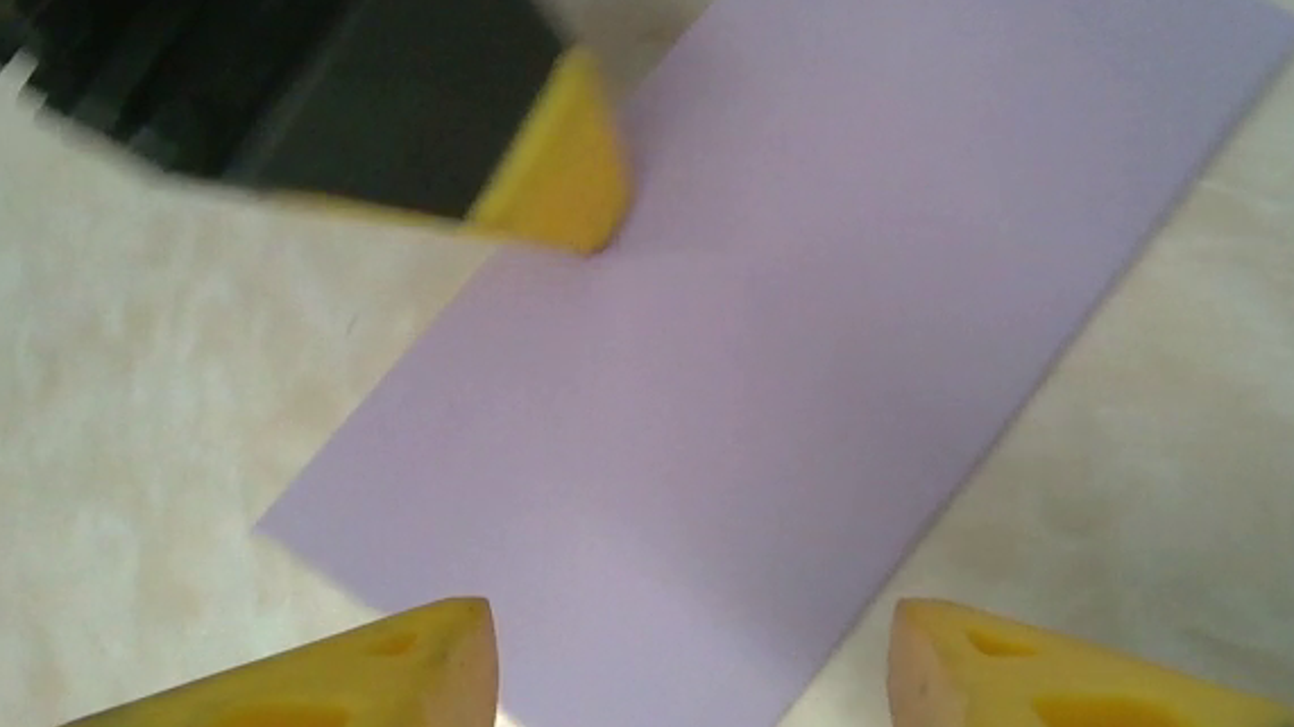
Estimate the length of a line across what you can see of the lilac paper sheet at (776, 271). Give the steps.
Actual size ~ 9.9 cm
Endpoints: (634, 153), (988, 448)
Size in pixels = sqrt((988 - 634)**2 + (448 - 153)**2) = 461 px
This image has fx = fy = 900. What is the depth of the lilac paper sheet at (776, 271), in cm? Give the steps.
Distance from the camera = focal length * actual size / size in pixels = 900 * 9.9 / 461 = 19.3 cm
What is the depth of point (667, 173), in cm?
20.1
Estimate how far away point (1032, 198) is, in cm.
17.7
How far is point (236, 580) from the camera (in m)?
0.203
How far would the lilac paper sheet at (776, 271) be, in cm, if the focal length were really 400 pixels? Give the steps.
Distance from the camera = focal length * actual size / size in pixels = 400 * 9.9 / 461 = 8.6 cm
